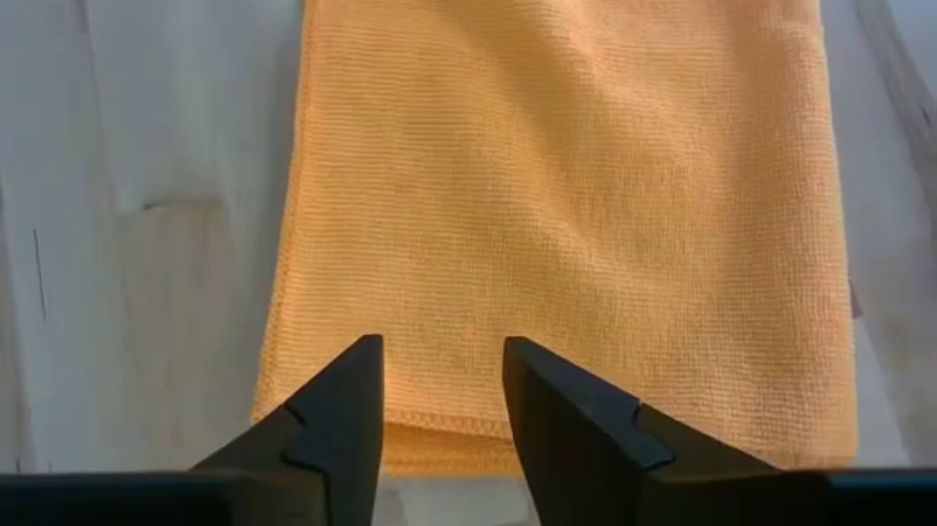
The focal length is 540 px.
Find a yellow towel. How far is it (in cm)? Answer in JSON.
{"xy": [565, 185], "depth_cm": 19.1}
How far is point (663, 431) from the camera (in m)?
0.068
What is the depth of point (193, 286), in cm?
20.4
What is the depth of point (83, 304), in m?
0.205
